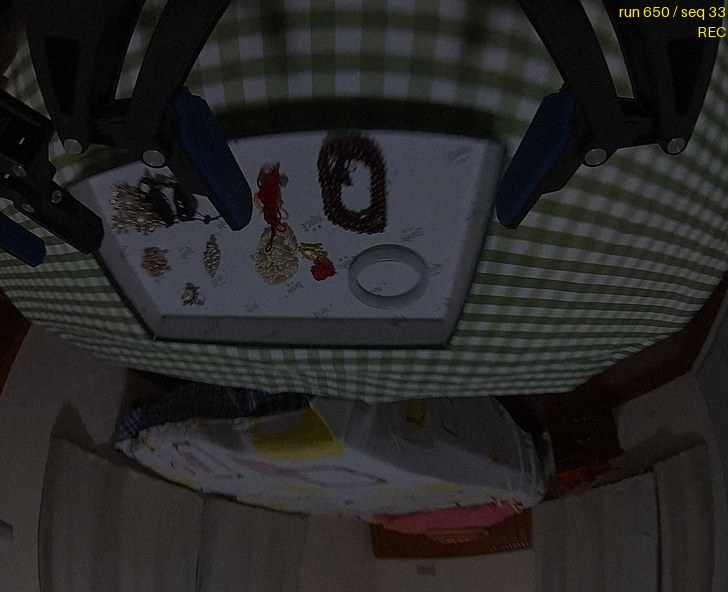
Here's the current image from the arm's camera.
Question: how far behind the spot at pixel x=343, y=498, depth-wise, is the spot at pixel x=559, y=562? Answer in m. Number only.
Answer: 0.236

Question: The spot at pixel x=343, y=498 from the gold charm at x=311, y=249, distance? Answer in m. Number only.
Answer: 1.096

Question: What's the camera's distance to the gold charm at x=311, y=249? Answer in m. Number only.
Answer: 0.261

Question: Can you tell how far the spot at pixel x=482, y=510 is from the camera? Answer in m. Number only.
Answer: 1.524

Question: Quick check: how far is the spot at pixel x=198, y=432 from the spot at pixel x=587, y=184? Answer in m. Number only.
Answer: 0.934

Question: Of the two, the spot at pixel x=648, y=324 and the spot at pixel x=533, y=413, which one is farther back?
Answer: spot at pixel x=533, y=413

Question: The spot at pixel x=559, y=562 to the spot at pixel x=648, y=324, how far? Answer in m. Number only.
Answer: 2.096

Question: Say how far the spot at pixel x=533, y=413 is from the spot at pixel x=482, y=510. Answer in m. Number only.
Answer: 0.721

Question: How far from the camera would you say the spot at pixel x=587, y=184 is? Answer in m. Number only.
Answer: 0.200

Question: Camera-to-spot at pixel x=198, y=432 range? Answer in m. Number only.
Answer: 0.737

